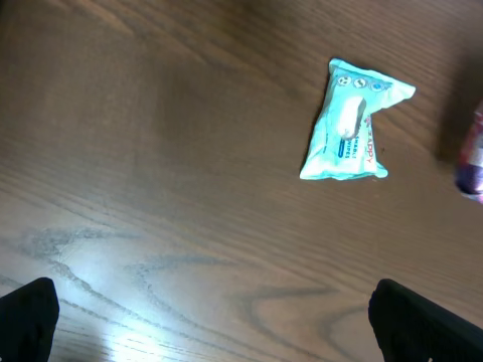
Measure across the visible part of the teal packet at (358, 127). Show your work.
True size: about 12.2 cm
Opposite edges: (345, 179), (373, 71)
Apparent size = sqrt((373 - 345)^2 + (179 - 71)^2) = 112 px
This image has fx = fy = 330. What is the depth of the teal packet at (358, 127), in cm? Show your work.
Distance = focal length * true size / apparent size = 330 * 12.2 / 112 = 35.9 cm
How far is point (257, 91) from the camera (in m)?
0.34
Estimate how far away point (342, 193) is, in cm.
35.5
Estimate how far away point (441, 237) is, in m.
0.38
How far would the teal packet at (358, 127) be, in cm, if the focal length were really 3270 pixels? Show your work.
Distance = focal length * true size / apparent size = 3270 * 12.2 / 112 = 356.2 cm
